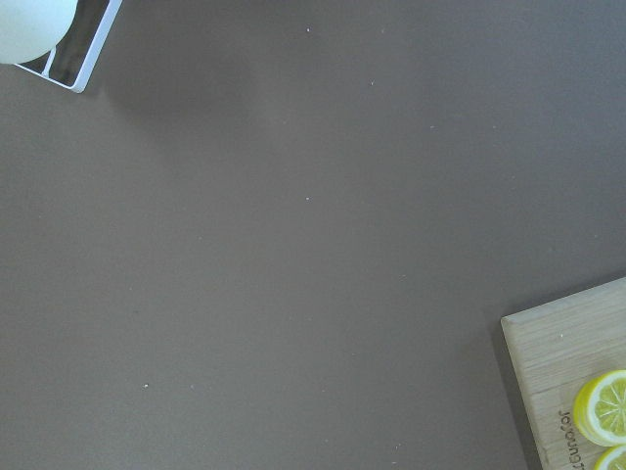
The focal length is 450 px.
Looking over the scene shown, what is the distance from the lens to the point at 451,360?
385 millimetres

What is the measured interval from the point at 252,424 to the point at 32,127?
0.30 metres

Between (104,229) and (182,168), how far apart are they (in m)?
0.08

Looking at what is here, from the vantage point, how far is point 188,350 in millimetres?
377

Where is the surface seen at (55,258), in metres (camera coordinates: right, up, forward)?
(-0.209, -0.016, 0.368)

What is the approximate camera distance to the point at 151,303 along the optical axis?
1.225 ft

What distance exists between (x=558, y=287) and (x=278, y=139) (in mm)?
264

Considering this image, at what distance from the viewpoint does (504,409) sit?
0.39 metres

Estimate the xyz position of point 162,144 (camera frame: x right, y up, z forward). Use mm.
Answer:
(-120, 75, 364)

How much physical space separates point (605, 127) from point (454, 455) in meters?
0.30

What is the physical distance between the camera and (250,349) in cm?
37.9

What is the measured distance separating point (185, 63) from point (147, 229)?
0.446 feet

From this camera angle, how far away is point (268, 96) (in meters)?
0.36

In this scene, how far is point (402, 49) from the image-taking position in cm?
36.4

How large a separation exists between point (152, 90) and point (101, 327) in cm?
19.6

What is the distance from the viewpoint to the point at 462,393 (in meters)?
0.39

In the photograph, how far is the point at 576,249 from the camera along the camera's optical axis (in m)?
0.38

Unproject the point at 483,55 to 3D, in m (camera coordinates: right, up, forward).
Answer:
(0.137, 0.147, 0.367)
